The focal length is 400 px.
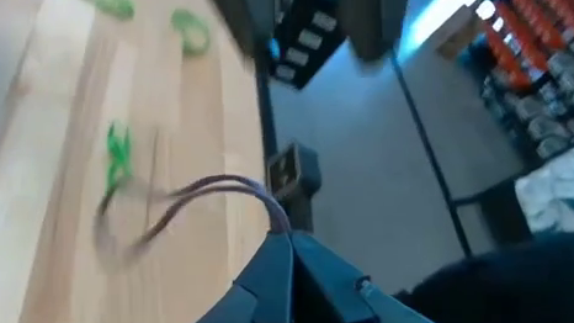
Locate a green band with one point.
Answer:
[115,155]

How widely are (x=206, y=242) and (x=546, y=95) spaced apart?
11.519 feet

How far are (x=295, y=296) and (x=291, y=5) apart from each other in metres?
0.68

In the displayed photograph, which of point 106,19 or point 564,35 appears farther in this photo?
point 564,35

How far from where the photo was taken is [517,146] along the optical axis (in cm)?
314.6

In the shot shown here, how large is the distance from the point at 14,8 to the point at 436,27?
3.66 metres

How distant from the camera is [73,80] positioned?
1.097 feet

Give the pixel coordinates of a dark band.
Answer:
(217,179)

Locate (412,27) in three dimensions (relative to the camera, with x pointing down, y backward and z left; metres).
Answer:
(-1.177, -3.718, -1.093)

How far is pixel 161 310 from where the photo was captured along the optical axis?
0.27 meters

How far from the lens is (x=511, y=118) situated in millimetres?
3232

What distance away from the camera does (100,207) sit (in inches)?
11.10

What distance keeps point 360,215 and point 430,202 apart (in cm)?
55.1

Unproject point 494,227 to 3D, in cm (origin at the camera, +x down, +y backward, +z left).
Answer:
(34.7, -215.6, -107.1)

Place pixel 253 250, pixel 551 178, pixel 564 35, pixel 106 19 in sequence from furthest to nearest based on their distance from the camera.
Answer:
pixel 564 35 → pixel 551 178 → pixel 106 19 → pixel 253 250

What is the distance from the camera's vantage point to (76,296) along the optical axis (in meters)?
0.24

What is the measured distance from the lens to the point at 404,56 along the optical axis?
308.7 centimetres

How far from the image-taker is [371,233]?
5.621 ft

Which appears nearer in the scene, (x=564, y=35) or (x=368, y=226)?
(x=368, y=226)
